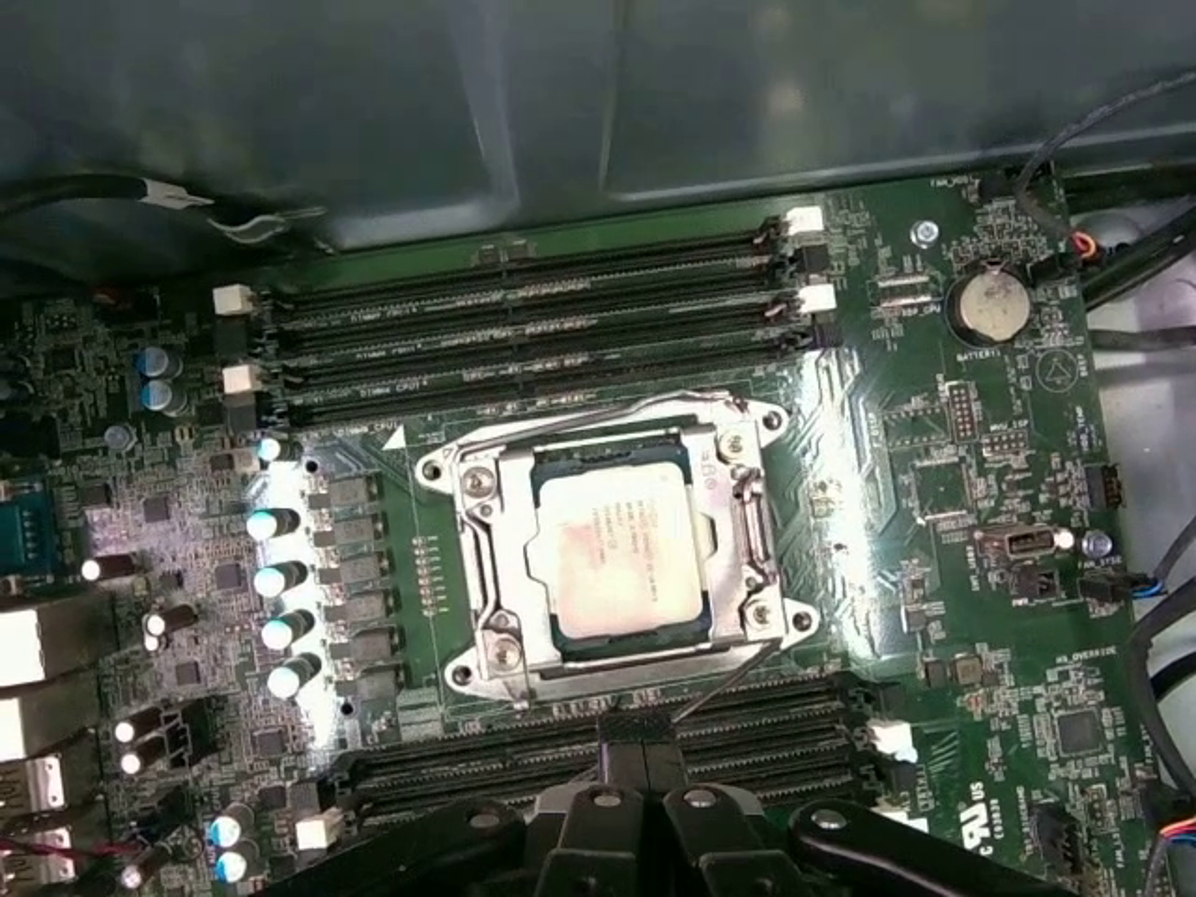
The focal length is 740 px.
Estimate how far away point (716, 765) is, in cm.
19.4
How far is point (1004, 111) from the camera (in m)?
0.179
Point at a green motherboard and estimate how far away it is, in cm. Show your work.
Pixel: (940, 481)
Opposite edges: (121, 642), (1116, 526)
Apparent span = sqrt((1116 - 121)**2 + (642 - 526)**2) = 1002 px
True span ~ 27.7 cm
Distance from the camera = focal length * true span / apparent span = 740 * 27.7 / 1002 = 20.5 cm
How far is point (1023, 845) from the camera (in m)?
0.206
